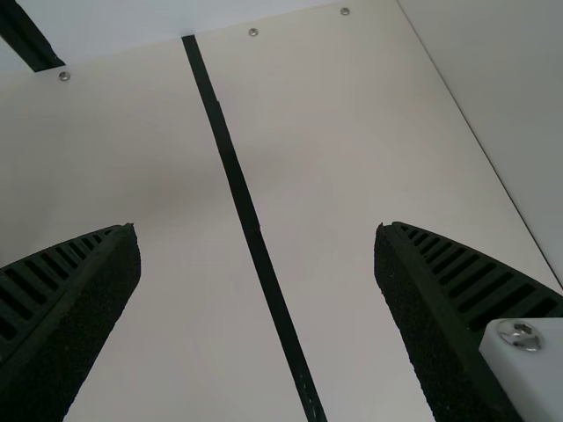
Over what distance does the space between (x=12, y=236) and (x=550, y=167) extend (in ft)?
1.925

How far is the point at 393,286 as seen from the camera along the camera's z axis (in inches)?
3.90

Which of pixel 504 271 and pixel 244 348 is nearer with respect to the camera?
pixel 504 271

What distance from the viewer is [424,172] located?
16.71 inches

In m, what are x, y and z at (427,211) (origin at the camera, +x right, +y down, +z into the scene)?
(0.173, 0.001, 0.408)

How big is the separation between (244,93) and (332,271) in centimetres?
25.2

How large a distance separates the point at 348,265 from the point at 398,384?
12.8 cm

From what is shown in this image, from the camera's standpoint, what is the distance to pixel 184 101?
1.446 ft

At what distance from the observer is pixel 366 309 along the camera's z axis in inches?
14.50

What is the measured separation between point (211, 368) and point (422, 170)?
33.0cm

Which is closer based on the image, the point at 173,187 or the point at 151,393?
the point at 151,393

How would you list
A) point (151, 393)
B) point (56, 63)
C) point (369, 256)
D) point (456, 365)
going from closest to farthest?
point (456, 365) → point (151, 393) → point (369, 256) → point (56, 63)

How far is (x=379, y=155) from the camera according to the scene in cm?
42.9

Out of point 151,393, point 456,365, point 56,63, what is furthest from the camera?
point 56,63

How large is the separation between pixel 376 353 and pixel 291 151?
0.807 ft

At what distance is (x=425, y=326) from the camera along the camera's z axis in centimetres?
7.7

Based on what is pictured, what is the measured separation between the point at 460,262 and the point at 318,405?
30.7cm

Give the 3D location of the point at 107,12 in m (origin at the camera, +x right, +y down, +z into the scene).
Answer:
(-0.207, -0.235, 0.406)

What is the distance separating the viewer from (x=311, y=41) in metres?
0.481

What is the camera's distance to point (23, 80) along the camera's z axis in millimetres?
441

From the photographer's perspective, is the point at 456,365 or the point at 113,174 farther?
the point at 113,174

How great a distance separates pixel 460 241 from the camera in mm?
398

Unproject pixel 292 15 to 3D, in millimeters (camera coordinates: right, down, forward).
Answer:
(15, -281, 494)
